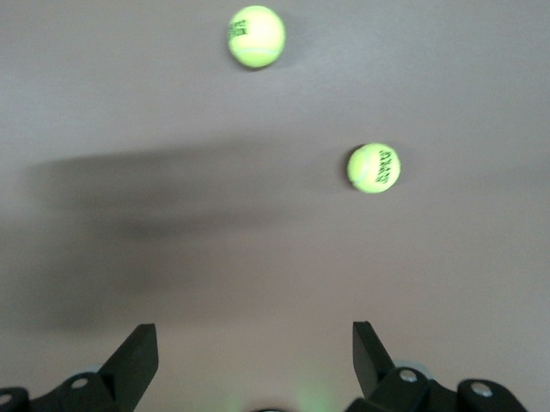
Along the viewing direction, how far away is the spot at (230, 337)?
~23.2 inches.
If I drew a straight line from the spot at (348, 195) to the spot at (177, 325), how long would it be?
~14.5 inches.
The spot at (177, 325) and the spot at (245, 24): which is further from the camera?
The spot at (177, 325).
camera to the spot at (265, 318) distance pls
~22.8 inches.
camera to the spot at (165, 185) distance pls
~19.7 inches.
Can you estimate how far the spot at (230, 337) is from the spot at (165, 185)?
~11.5 inches.
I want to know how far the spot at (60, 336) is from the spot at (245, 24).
~23.4 inches.
